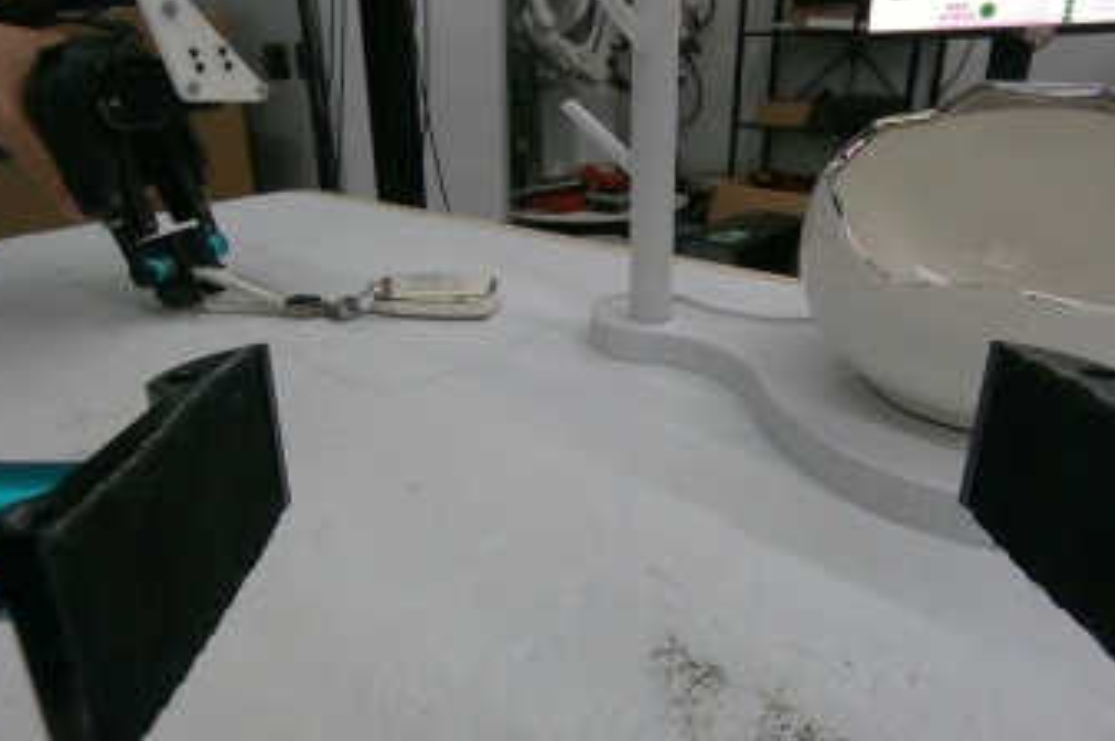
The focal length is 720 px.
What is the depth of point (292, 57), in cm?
214.9
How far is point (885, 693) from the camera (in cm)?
15.7
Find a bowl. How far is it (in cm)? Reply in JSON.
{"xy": [1027, 219], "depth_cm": 25.3}
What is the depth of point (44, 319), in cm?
39.4
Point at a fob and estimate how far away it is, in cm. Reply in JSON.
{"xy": [445, 296], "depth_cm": 38.1}
